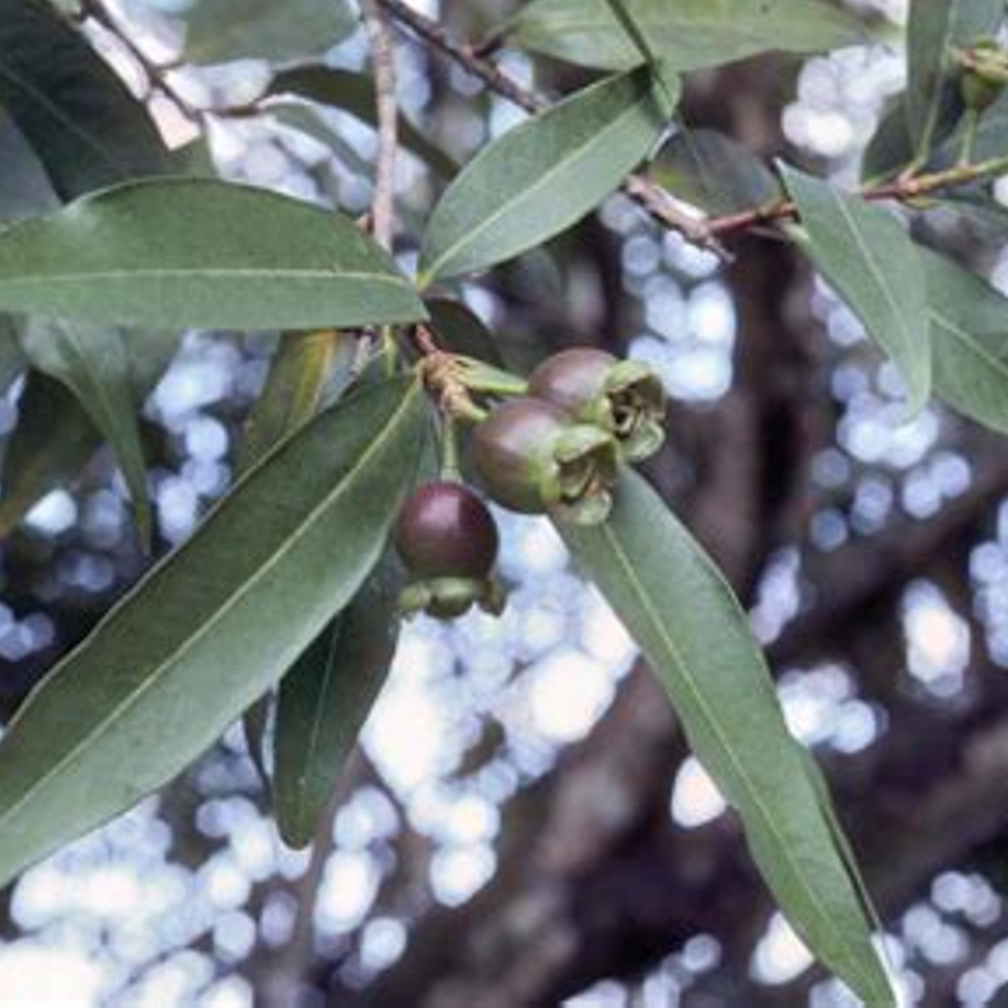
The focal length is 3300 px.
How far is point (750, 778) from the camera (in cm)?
65.9
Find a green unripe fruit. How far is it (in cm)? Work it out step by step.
Location: (547, 463)
Edge pixels: (474, 432), (610, 488)
Apparent size = √((610 - 474)² + (488 - 432)²) = 147 px
Physical size ≈ 2.9 cm
Distance = focal length · physical size / apparent size = 3300 · 2.9 / 147 = 65.1 cm
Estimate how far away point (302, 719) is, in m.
0.721
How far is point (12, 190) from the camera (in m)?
0.761
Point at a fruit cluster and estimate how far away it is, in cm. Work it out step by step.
Location: (530, 474)
Edge pixels: (400, 600), (645, 365)
Apparent size = √((645 - 400)² + (600 - 365)²) = 339 px
Physical size ≈ 6.7 cm
Distance = focal length · physical size / apparent size = 3300 · 6.7 / 339 = 65.2 cm
